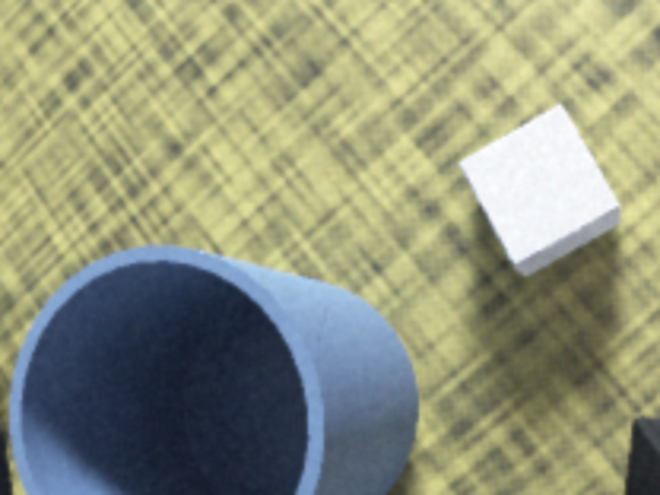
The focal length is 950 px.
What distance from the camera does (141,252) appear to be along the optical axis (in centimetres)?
18.6

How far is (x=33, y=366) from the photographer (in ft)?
0.64

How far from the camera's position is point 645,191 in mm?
237

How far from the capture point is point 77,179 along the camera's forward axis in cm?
28.8
